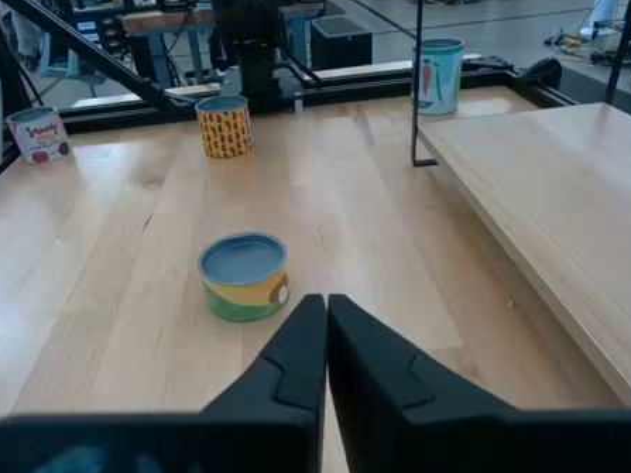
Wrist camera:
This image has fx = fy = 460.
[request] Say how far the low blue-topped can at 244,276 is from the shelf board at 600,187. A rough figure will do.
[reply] approximately 270 millimeters
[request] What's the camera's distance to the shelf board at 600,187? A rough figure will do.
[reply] approximately 349 millimeters
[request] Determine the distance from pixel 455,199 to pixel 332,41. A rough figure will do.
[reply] approximately 2265 millimeters
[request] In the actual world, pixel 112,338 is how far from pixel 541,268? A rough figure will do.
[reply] approximately 283 millimeters
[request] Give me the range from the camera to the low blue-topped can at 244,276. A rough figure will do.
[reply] approximately 325 millimeters
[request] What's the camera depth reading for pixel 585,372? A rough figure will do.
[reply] approximately 267 millimeters
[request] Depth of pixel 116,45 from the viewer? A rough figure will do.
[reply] approximately 1921 millimeters
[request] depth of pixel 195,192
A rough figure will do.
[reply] approximately 488 millimeters
